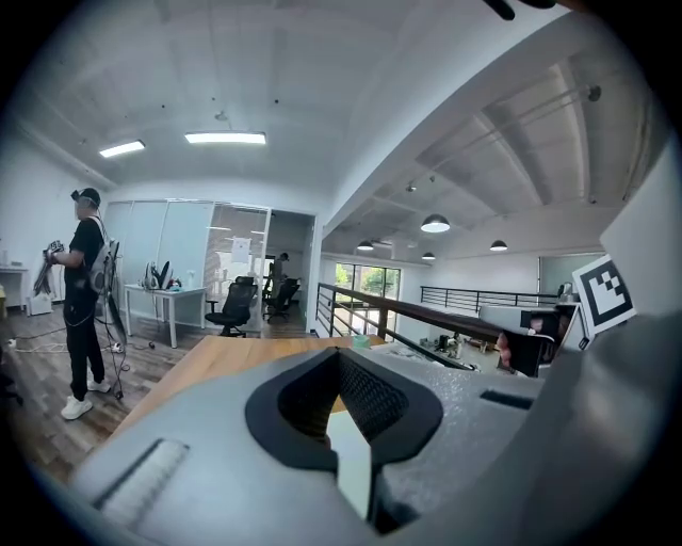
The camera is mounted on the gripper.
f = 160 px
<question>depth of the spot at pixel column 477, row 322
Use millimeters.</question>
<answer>532 millimeters or so.</answer>
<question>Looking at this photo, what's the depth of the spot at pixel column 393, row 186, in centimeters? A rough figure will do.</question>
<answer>363 centimeters.</answer>
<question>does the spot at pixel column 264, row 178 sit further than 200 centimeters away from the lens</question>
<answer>yes</answer>
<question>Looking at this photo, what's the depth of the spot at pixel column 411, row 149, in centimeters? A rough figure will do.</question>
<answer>It's about 100 centimeters away.</answer>
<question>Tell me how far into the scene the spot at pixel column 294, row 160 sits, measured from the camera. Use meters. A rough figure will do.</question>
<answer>It's about 2.92 meters away.</answer>
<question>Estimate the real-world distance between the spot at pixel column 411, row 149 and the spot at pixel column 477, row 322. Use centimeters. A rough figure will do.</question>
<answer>Roughly 124 centimeters in a straight line.</answer>
